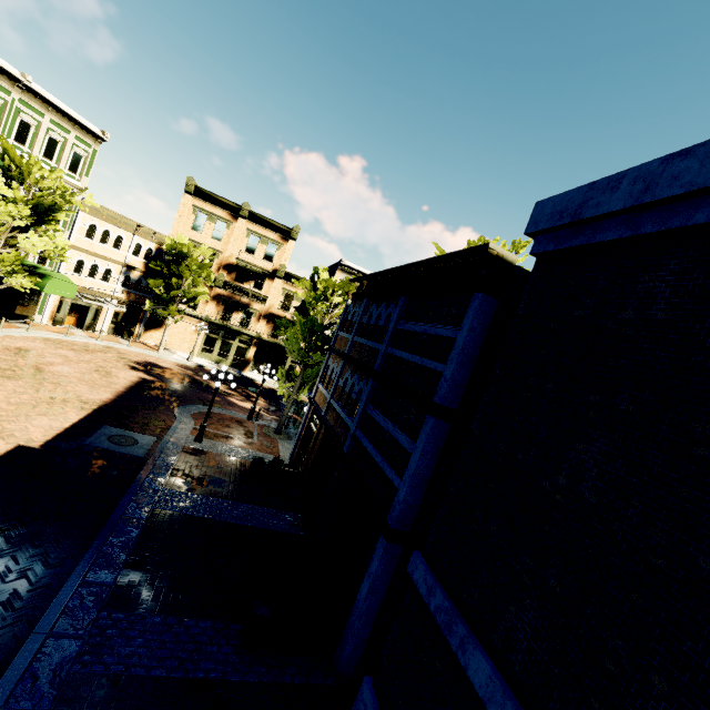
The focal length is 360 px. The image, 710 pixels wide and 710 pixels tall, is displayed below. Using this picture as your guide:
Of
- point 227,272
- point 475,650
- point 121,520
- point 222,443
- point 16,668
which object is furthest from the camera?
point 227,272

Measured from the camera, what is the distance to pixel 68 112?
22.5 metres

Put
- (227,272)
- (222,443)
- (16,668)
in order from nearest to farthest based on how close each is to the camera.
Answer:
(16,668) → (222,443) → (227,272)

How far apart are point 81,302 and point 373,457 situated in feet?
96.3

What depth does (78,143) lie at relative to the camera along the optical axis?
79.3 ft

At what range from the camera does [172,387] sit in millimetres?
23188

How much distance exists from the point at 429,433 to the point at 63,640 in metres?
7.70

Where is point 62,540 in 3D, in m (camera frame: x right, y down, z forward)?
(-7.06, 4.49, 8.57)

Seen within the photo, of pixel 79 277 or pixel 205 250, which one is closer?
pixel 79 277

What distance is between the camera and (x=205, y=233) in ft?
109

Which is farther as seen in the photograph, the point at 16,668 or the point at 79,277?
the point at 79,277

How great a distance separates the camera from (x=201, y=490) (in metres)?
12.6

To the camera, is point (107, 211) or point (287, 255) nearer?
point (107, 211)

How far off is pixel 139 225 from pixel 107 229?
2.34 meters

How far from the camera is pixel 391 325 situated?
448 inches

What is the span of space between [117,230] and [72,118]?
296 inches

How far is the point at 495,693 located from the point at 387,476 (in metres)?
4.58

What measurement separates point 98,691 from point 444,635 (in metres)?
5.75

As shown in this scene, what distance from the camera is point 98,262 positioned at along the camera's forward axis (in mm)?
27750

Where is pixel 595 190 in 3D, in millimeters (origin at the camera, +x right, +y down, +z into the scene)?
(3660, -2511, 5410)

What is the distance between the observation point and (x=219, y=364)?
3500cm

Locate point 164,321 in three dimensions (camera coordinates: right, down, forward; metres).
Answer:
(-17.84, -3.17, 33.28)

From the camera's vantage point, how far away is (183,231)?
32.8 metres
